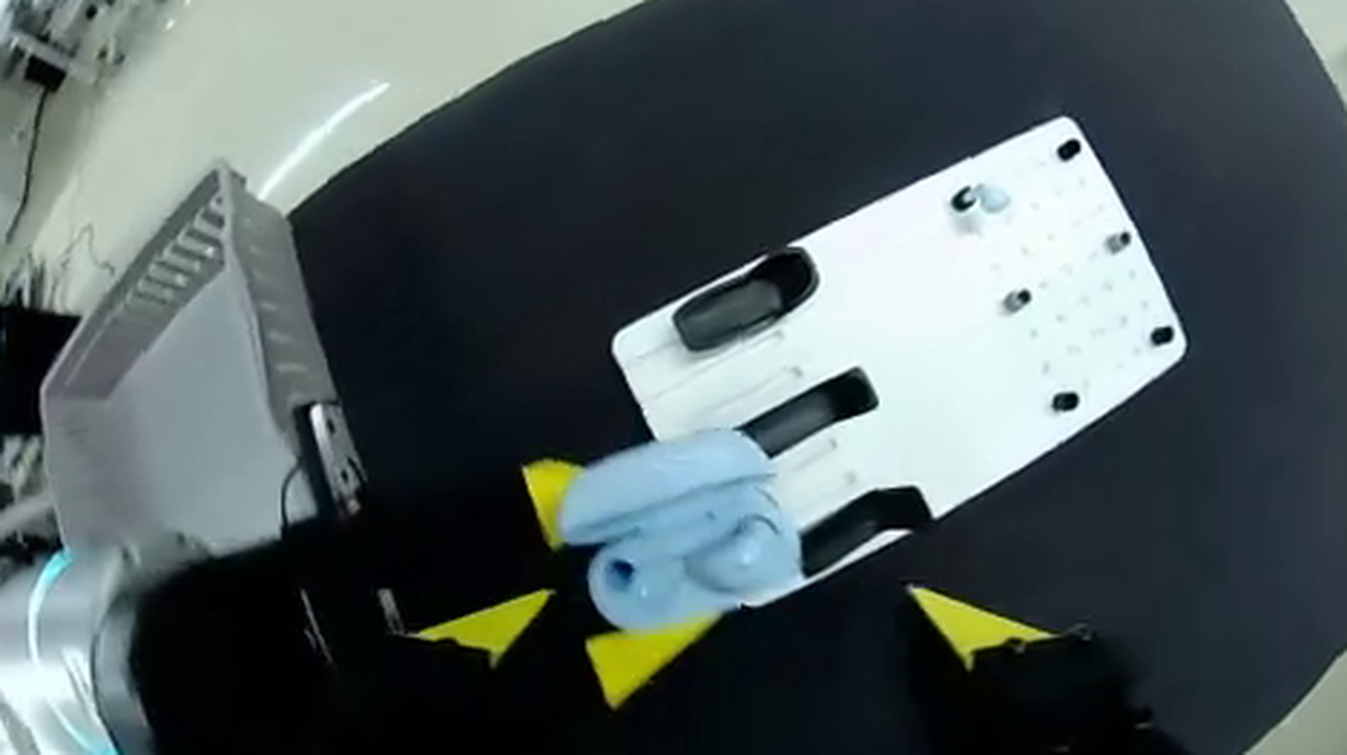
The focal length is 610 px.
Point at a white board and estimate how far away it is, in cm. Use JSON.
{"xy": [969, 374], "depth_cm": 29.9}
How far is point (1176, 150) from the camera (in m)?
0.311
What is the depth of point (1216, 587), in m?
0.299
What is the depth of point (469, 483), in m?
0.305
